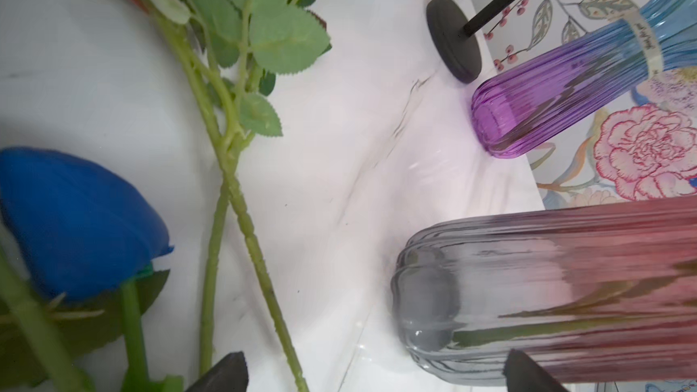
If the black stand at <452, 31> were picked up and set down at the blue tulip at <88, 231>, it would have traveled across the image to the left.
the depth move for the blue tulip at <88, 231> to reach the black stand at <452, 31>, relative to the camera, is farther
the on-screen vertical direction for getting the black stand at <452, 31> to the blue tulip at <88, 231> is down
